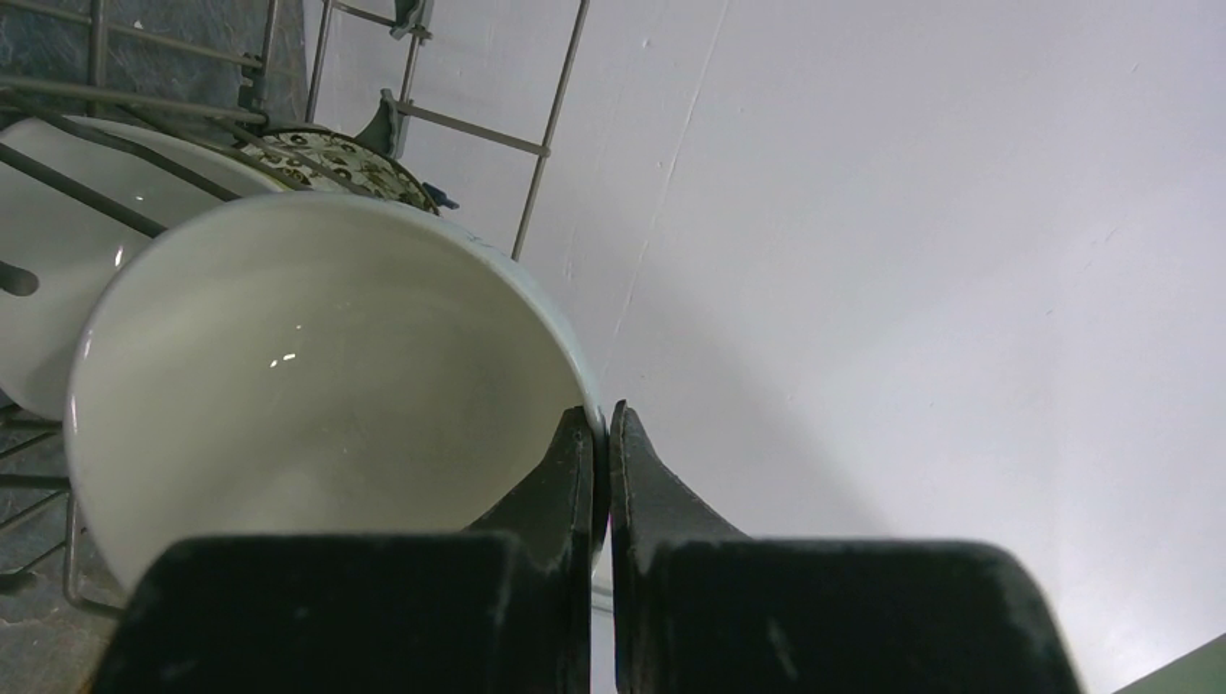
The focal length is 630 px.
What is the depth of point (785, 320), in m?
0.487
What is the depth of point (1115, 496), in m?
0.558
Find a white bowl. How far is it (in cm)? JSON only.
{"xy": [330, 375], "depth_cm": 17.2}
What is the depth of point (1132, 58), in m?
0.355
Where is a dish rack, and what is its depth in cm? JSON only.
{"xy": [240, 122], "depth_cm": 28.0}
